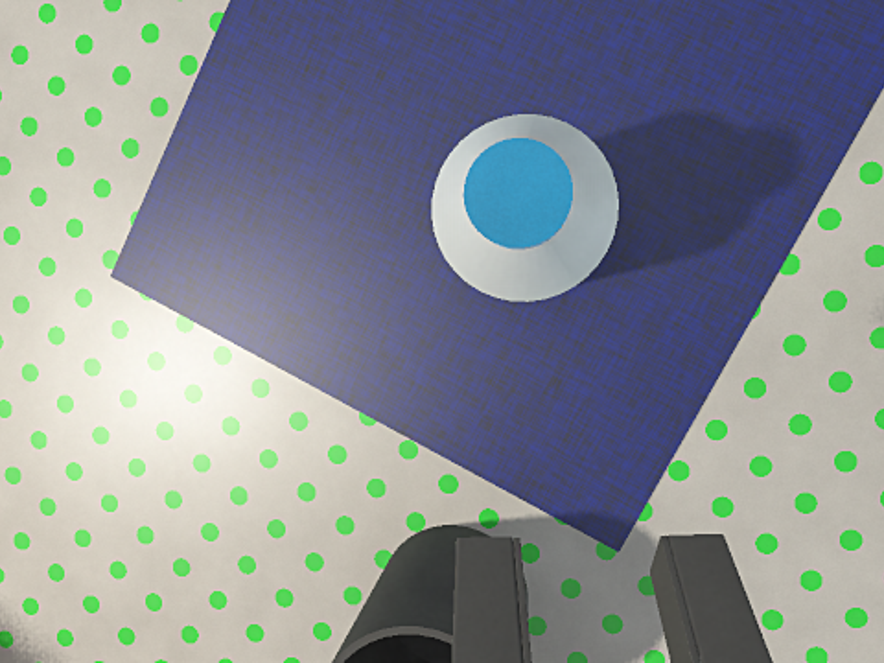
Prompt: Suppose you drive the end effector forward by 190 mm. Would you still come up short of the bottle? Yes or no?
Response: No

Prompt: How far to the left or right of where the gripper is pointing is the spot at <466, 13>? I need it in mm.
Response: Roughly 12 mm to the left.

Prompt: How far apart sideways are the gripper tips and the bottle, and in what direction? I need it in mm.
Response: It comes to 2 mm to the left.

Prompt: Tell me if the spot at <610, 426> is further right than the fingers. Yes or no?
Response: Yes

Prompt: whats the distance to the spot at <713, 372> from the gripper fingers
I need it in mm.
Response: Roughly 247 mm.

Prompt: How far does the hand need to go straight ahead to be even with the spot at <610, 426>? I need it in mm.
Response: I'd say 168 mm.

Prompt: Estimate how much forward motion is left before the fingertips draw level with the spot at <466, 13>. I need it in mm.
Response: About 297 mm along the axis.

